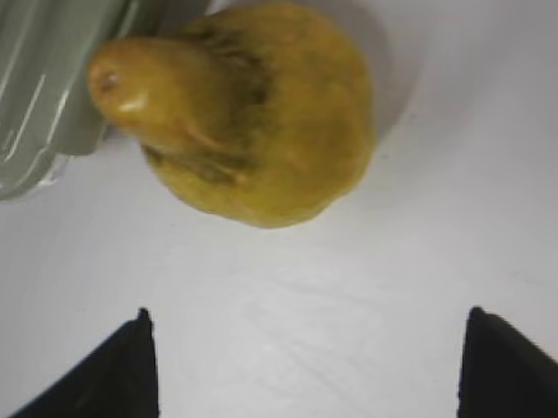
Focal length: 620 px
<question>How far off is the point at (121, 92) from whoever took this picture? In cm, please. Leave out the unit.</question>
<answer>15.1</answer>
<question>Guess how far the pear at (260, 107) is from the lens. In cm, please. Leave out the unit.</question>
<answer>16.8</answer>
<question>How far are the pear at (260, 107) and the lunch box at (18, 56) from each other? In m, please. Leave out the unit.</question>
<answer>0.076</answer>
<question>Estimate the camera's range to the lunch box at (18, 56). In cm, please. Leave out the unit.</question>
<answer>18.9</answer>
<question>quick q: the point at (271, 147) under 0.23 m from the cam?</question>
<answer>Yep.</answer>
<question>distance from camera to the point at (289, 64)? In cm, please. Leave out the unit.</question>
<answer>17.3</answer>
